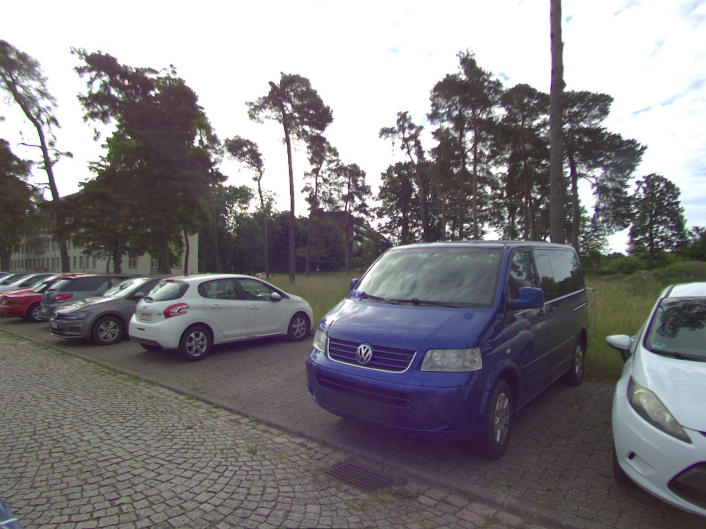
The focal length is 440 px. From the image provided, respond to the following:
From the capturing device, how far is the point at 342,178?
63165 mm

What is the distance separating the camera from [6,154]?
114 feet

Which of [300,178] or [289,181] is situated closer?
[289,181]

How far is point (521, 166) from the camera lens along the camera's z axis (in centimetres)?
4413

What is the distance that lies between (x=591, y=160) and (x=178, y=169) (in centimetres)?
3902

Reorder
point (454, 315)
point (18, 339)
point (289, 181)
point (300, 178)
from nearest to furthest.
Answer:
point (454, 315), point (18, 339), point (289, 181), point (300, 178)

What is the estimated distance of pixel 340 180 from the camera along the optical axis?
68.8 metres

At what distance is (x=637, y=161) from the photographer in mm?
39557

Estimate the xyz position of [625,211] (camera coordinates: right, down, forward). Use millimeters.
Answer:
(23858, -4560, 40591)

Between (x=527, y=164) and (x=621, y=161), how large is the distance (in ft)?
26.4

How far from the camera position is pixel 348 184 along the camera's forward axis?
205ft

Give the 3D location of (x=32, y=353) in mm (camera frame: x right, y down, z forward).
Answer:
(-5987, 1617, 7817)

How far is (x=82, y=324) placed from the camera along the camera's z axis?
28.5ft

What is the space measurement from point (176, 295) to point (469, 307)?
5522 millimetres

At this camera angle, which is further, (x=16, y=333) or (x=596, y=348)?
(x=16, y=333)

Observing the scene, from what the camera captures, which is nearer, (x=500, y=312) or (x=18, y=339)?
(x=500, y=312)

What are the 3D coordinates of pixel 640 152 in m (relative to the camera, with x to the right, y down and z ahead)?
(24.50, -9.31, 39.54)

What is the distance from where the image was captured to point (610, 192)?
4240 centimetres

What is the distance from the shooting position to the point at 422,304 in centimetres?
409

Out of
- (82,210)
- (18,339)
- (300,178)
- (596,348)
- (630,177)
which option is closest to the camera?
(596,348)

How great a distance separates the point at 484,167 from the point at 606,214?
12150 mm

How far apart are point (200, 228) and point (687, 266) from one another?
59498 millimetres

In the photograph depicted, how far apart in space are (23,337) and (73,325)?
241 cm
